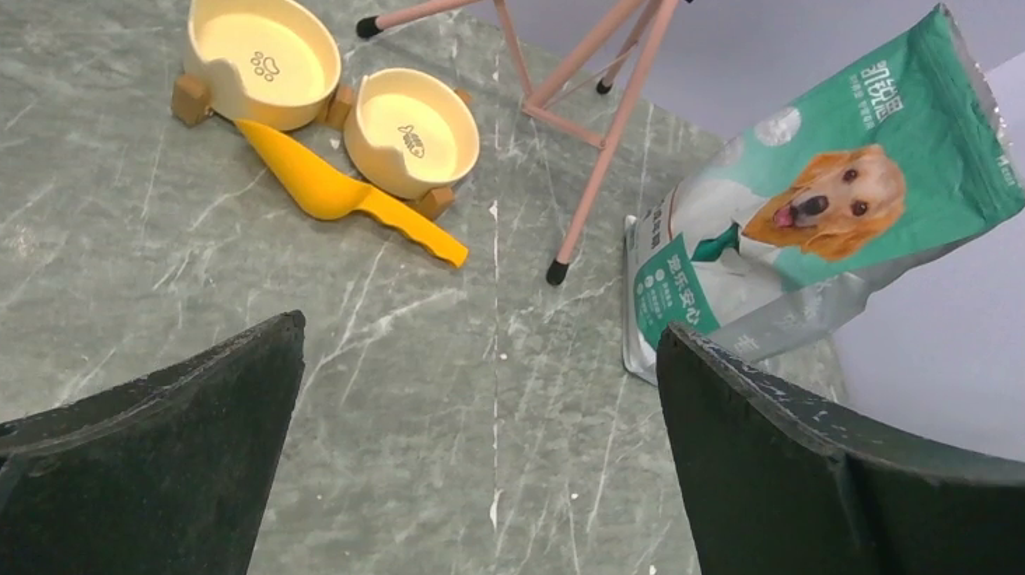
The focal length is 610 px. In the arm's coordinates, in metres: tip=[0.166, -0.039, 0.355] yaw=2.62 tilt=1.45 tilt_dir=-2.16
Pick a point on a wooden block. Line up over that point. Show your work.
Wooden block: at (189, 90)
Where the gripper would land: (216, 509)
Offset right in the picture ~ -0.101 m
Offset up in the picture ~ 0.289 m
Picture right, in the arm's axes = (cos(yaw), sin(yaw)) = (cos(2.62), sin(2.62)) = (-0.867, 0.498)
Picture up, in the arm's axes = (-sin(yaw), cos(yaw)) = (-0.498, -0.867)
Move = offset right * picture right + offset up * picture up = -0.101 * (-0.867, 0.498) + 0.289 * (-0.498, -0.867) = (-0.056, -0.301) m
Target = tip + move = (0.166, -0.039) + (-0.056, -0.301) = (0.110, -0.340) m
Length of the move = sqrt((-0.056)**2 + (-0.301)**2) = 0.306 m
Lined up to begin with (within 0.02 m)? 0.306 >= 0.02, so no
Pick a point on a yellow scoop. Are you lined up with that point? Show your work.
Yellow scoop: at (329, 195)
Where the gripper would land: (216, 509)
Offset right in the picture ~ 0.022 m
Offset up in the picture ~ 0.237 m
Picture right, in the arm's axes = (cos(yaw), sin(yaw)) = (cos(2.62), sin(2.62)) = (-0.867, 0.498)
Picture up, in the arm's axes = (-sin(yaw), cos(yaw)) = (-0.498, -0.867)
Move = offset right * picture right + offset up * picture up = 0.022 * (-0.867, 0.498) + 0.237 * (-0.498, -0.867) = (-0.137, -0.195) m
Target = tip + move = (0.166, -0.039) + (-0.137, -0.195) = (0.029, -0.234) m
Length of the move = sqrt((-0.137)**2 + (-0.195)**2) = 0.238 m
Lined up (within 0.02 m)? 0.238 >= 0.02, so no
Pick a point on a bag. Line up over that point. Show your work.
Bag: at (870, 178)
Where the gripper would land: (216, 509)
Offset right in the picture ~ 0.370 m
Offset up in the picture ~ 0.239 m
Picture right, in the arm's axes = (cos(yaw), sin(yaw)) = (cos(2.62), sin(2.62)) = (-0.867, 0.498)
Picture up, in the arm's axes = (-sin(yaw), cos(yaw)) = (-0.498, -0.867)
Move = offset right * picture right + offset up * picture up = 0.370 * (-0.867, 0.498) + 0.239 * (-0.498, -0.867) = (-0.440, -0.023) m
Target = tip + move = (0.166, -0.039) + (-0.440, -0.023) = (-0.274, -0.062) m
Length of the move = sqrt((-0.440)**2 + (-0.023)**2) = 0.441 m
Lined up to begin with (within 0.02 m)? 0.441 >= 0.02, so no
